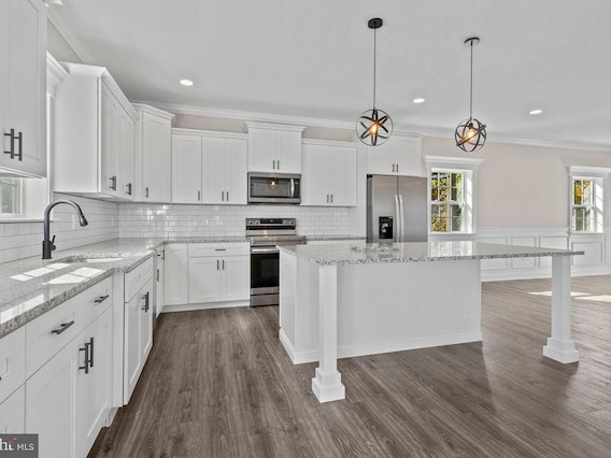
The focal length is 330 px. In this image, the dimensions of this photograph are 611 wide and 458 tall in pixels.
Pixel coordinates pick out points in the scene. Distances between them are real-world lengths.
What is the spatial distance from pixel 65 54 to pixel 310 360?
3.32 m

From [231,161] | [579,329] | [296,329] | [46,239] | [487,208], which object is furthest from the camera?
[487,208]

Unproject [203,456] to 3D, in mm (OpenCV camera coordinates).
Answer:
(-505, 1130, 1657)

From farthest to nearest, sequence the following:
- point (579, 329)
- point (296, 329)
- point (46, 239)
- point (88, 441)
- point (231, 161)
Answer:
point (231, 161), point (579, 329), point (296, 329), point (46, 239), point (88, 441)

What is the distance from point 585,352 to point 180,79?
4881 mm

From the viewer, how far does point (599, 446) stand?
1699mm

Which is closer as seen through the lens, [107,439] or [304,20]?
[107,439]

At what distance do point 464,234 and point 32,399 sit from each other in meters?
6.31

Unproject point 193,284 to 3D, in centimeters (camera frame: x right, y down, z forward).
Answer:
(-142, 70, 421)

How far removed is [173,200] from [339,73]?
8.56ft

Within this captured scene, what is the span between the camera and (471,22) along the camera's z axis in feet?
8.83

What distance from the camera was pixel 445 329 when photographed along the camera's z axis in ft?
10.2

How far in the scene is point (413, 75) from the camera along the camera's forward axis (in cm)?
368

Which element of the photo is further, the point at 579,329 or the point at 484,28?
the point at 579,329

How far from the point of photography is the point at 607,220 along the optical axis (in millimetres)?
7155

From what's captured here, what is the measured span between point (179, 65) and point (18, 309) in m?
3.15

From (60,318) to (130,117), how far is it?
9.80 feet

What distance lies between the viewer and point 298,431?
72.8 inches

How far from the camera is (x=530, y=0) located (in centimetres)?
243

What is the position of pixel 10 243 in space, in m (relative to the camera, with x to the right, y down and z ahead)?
(-1.77, 0.09, 2.01)

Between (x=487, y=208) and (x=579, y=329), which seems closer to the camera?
(x=579, y=329)

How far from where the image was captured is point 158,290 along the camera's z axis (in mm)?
3780

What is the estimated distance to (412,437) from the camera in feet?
5.87
